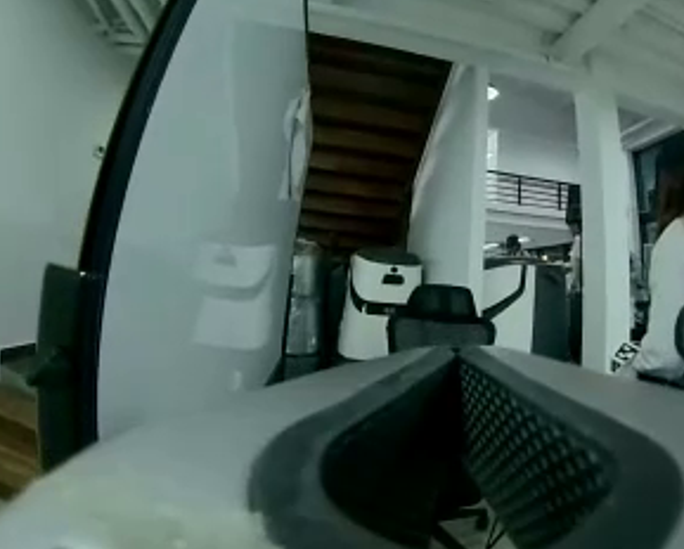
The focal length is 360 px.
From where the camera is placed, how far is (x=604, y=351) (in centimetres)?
186.8

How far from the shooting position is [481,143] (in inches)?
79.94

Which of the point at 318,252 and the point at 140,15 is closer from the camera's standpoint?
the point at 140,15

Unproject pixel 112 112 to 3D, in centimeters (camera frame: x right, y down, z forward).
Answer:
(-197.4, -118.3, 266.5)

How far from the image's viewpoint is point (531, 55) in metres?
1.78

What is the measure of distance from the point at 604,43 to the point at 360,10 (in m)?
1.77

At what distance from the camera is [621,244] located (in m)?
1.85

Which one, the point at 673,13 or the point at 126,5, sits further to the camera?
the point at 126,5

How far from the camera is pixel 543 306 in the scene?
7.625 ft

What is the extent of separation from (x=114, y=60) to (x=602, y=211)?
378.7cm

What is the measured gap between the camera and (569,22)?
1593 millimetres

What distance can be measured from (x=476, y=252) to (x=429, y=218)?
0.86 m

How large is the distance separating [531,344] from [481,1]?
2348 millimetres

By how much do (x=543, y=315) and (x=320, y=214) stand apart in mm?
2215

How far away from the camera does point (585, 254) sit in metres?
2.03

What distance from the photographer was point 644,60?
1.70 metres

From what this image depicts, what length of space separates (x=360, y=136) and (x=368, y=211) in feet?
2.68

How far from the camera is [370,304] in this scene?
8.820 feet

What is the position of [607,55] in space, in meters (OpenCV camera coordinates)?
(1.916, -1.527, 1.790)

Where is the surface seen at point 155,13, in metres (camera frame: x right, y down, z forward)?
(-1.362, -1.596, 1.935)
